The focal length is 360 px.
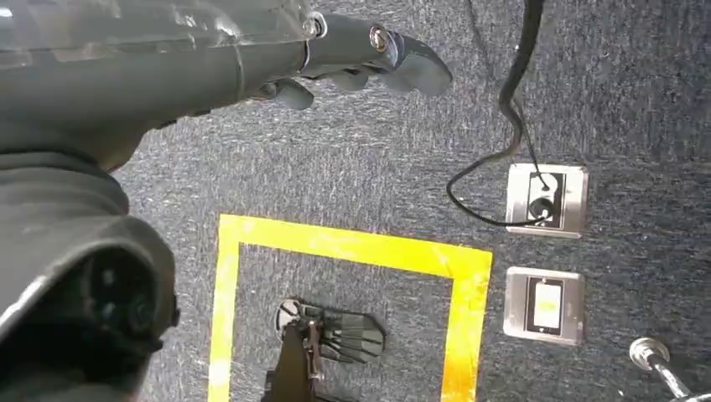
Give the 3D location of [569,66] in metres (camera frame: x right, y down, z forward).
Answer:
(0.336, -0.220, 0.574)

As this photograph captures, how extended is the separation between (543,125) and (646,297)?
305mm

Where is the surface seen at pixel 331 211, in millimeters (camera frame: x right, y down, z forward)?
(-59, 18, 717)

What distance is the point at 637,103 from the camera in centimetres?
54.2

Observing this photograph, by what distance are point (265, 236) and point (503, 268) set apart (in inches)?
18.77

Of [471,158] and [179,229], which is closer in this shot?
[471,158]

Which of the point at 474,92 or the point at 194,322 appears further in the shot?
the point at 194,322

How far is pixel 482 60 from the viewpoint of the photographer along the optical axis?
0.622m

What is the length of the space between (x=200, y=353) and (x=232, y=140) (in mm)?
505

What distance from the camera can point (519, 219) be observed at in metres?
0.595

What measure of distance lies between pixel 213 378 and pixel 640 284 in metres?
0.873

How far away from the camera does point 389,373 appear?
67.9 cm

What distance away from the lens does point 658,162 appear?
532 mm

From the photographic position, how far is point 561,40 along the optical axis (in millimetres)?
578

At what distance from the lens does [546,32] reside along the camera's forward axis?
0.586 meters

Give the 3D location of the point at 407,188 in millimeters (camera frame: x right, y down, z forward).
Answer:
(86, -27, 665)

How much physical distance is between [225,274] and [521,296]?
2.005 feet

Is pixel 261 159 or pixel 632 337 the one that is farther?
pixel 261 159

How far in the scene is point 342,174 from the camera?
709mm

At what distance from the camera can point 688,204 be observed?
0.519 meters

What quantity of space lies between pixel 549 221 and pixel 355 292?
0.368 meters
